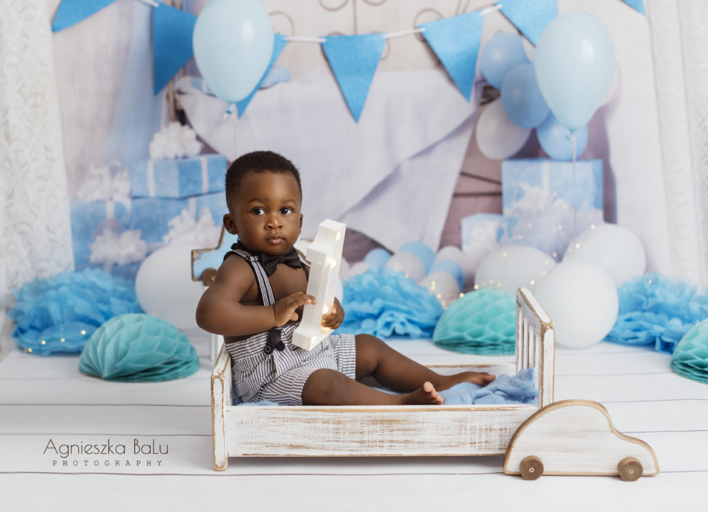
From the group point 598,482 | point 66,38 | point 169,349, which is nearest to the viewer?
point 598,482

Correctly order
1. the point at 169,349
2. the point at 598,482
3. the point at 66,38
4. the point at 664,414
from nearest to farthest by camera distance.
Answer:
the point at 598,482
the point at 664,414
the point at 169,349
the point at 66,38

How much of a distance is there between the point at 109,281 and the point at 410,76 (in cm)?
139

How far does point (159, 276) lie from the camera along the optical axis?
2.38 metres

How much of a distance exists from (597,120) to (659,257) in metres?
0.59

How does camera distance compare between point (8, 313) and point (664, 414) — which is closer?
point (664, 414)

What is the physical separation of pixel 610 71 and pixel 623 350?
3.09 ft

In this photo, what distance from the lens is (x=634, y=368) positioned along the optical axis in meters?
2.09

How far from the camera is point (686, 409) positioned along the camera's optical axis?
1723mm

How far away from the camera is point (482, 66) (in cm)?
275

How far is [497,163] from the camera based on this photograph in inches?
110

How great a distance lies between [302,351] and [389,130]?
1.52m

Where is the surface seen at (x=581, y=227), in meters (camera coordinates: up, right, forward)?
(0.11, 0.91, 2.82)

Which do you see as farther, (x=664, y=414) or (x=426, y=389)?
(x=664, y=414)

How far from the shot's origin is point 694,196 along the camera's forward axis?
8.36ft

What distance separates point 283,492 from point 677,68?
6.99ft

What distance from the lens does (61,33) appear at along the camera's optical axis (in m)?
2.71

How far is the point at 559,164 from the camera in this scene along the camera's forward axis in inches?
109

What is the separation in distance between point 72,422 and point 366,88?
5.48ft

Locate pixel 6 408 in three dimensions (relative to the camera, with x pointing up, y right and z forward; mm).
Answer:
(-380, -866, 1754)

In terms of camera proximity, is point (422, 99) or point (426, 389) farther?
point (422, 99)

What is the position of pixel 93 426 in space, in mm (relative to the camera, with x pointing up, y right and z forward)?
(-391, -598, 1615)

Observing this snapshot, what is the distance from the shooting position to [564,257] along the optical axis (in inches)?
104
